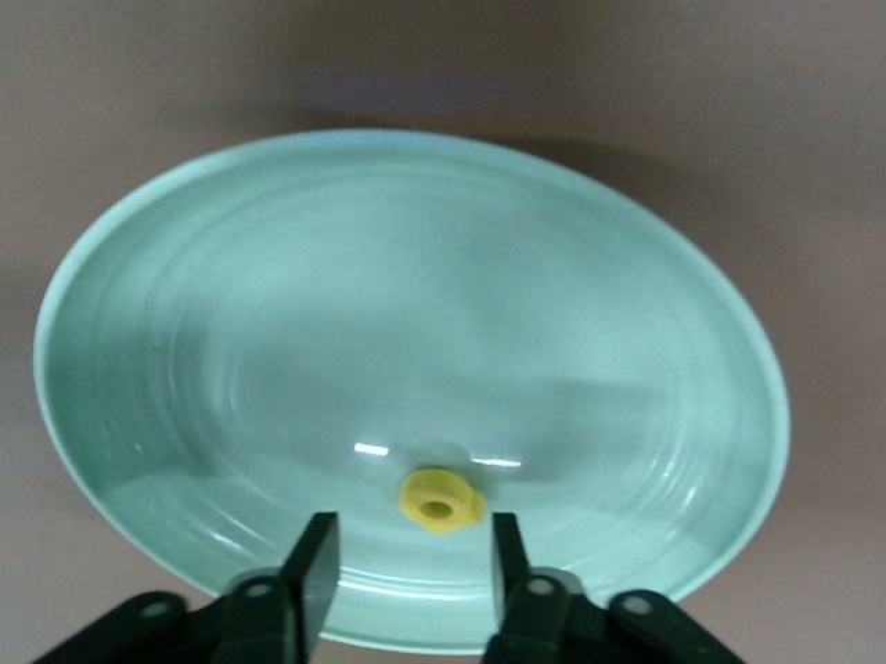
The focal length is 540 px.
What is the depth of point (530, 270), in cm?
13.0
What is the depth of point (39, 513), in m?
0.223
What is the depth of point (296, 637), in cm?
11.7
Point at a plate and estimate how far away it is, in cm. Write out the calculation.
Pixel: (416, 277)
Edge pixels: (37, 330), (786, 455)
Size in pixels = √((786 − 37)² + (455 − 330)²) = 759 px
True size ≈ 18.1 cm
Distance = focal length × true size / size in pixels = 540 × 18.1 / 759 = 12.9 cm
